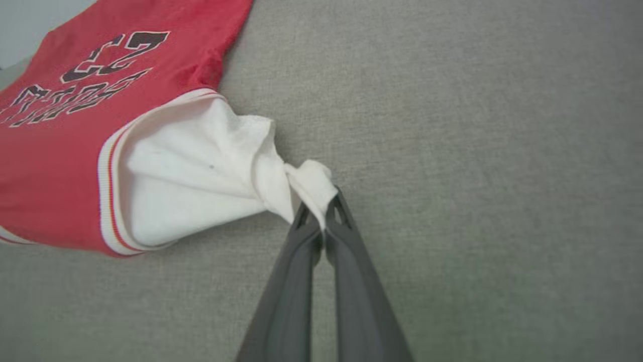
(1) Point (552, 174) is it farther from camera than point (245, 13)? Yes or no?
Solution: no
(2) How far is point (552, 174) located from point (124, 150)? Reply in plain English.
Solution: Looks like 0.233 metres.
(3) Need to know the nearer one: point (124, 150) or point (585, 264). Reply in plain English.
Solution: Point (585, 264) is closer.
(4) For the log: distance between point (585, 264) and point (245, 13)? Reply in plain English.
Solution: About 0.315 metres, straight-line.
(5) Which one's further back, point (274, 227) or point (163, 35)? Reply in plain English.
Solution: Point (163, 35) is farther.
